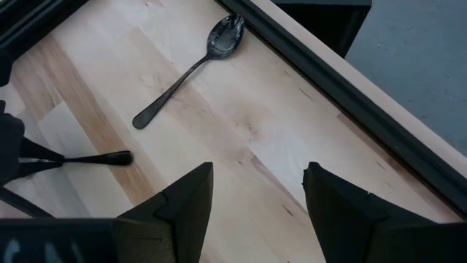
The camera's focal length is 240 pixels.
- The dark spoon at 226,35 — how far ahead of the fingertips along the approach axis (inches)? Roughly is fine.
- About 7 inches.
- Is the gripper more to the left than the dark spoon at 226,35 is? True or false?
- False.
